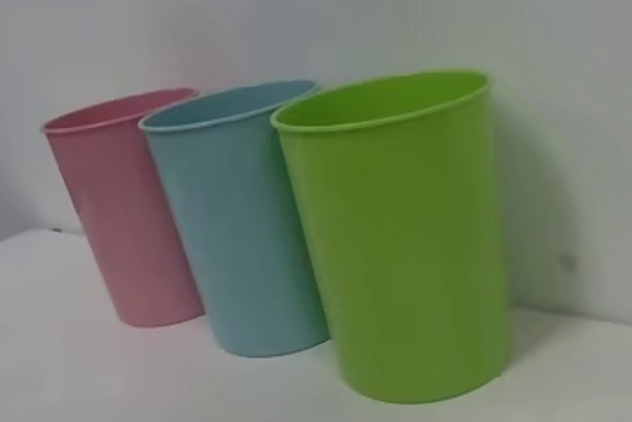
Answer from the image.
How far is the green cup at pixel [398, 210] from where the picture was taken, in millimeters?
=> 454
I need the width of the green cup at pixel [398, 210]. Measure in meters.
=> 0.140
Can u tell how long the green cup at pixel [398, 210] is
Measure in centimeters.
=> 26.5
